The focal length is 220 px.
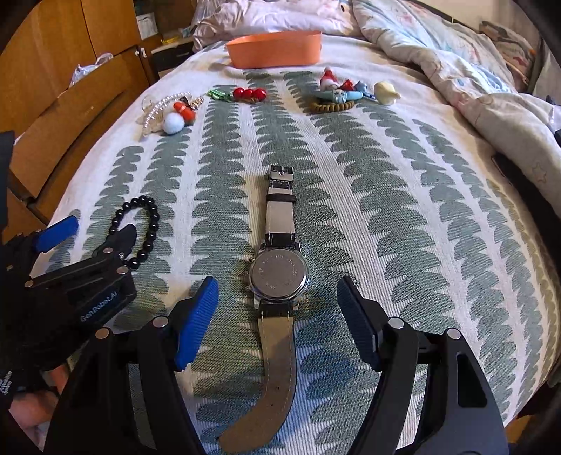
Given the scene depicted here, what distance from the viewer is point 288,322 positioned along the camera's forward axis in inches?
4.30

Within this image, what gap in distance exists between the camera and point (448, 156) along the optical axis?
6.89 inches

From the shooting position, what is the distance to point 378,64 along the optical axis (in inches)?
14.86

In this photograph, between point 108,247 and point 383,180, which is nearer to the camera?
point 108,247

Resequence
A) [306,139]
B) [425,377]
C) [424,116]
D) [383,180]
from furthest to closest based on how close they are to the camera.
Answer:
[424,116], [306,139], [383,180], [425,377]

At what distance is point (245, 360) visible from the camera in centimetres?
10.6

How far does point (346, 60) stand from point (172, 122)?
1.314 ft

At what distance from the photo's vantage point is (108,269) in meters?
0.09

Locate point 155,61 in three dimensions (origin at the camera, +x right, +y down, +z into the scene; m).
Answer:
(-0.873, -1.170, 1.040)

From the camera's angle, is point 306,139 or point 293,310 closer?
point 293,310

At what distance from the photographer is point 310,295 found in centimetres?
12.5

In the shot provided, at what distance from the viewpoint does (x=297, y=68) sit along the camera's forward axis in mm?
339

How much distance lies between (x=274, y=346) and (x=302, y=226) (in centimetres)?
8.1

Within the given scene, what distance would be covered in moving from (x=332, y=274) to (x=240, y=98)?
0.28 meters

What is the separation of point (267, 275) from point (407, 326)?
0.278 ft

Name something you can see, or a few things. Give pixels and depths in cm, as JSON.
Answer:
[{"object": "clip", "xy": [250, 93], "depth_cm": 26.8}, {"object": "black leather strap", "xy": [280, 219], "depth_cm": 15.2}, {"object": "orange oval plastic tray", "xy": [275, 49], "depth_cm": 31.3}]

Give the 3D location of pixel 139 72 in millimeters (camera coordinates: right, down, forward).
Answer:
(-965, -1071, 1011)

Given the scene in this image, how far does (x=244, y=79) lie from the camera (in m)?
0.33
